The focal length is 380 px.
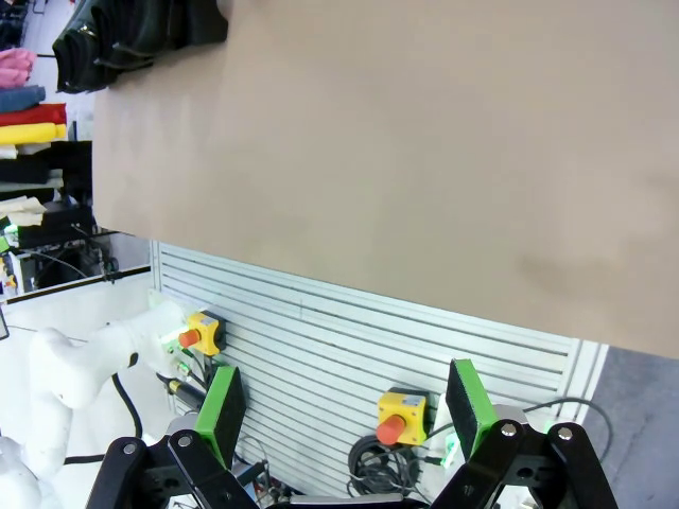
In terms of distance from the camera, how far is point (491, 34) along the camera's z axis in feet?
1.120

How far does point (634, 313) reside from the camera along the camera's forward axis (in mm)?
320

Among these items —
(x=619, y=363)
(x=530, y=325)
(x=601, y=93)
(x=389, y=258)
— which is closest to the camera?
(x=601, y=93)

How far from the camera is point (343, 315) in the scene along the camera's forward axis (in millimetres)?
675

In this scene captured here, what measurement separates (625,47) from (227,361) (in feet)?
3.105

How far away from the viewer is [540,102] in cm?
33.4

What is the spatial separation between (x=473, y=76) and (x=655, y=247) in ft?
0.865

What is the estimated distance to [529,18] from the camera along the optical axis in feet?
1.033

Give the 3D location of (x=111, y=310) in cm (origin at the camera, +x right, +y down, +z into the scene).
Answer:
(-72.9, 15.3, 107.1)

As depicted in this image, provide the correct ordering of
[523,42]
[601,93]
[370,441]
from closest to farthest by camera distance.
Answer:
[601,93]
[523,42]
[370,441]

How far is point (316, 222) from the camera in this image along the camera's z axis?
504 mm

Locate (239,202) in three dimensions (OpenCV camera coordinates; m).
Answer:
(-0.156, -0.092, 0.572)

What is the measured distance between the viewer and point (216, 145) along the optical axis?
57.5cm

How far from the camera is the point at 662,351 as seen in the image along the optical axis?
0.306 meters

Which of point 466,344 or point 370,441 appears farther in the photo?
point 370,441

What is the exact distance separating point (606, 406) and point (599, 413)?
0.859m

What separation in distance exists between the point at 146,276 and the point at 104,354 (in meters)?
0.503

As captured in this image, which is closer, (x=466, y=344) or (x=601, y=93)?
(x=601, y=93)

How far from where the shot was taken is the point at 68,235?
2614 mm

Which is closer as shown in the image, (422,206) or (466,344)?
(422,206)

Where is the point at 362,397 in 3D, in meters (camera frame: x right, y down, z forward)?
(0.040, 0.253, 0.690)

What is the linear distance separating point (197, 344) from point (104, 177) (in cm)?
46.6

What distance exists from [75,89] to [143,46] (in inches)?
8.61
